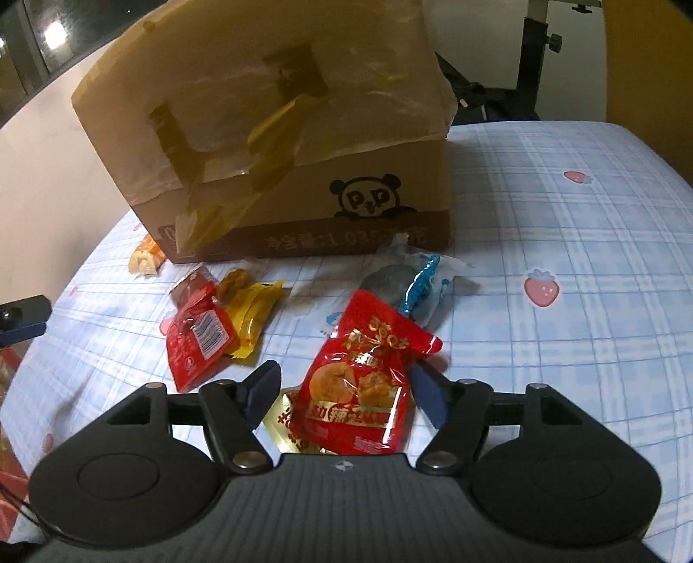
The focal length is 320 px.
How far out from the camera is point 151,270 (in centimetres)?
31.8

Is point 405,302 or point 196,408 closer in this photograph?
point 196,408

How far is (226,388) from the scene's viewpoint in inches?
3.72

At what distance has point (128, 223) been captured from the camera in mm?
500

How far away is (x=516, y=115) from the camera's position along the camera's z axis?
0.771 metres

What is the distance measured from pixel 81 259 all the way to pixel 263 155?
3.887ft

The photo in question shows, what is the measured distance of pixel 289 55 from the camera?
139 mm

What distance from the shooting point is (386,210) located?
0.208m

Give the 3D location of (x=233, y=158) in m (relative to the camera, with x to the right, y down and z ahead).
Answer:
(-0.075, -0.086, 0.196)

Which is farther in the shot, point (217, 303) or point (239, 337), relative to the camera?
point (217, 303)

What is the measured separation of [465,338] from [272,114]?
0.173m

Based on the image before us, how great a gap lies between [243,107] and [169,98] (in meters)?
0.060

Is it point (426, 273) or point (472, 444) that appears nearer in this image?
point (472, 444)

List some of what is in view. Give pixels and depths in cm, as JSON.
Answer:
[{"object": "gold packet", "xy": [284, 416], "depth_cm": 13.7}, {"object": "taped cardboard box", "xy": [269, 130], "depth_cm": 14.8}, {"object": "dark round snack", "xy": [409, 276], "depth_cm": 18.5}, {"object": "checked tablecloth", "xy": [563, 243], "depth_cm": 19.6}, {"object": "yellow packet", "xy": [254, 312], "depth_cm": 21.9}]

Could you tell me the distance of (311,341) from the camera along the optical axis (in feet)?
0.668

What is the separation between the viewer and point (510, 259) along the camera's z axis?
202 millimetres

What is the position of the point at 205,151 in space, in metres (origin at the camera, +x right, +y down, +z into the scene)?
(-0.099, -0.095, 0.199)
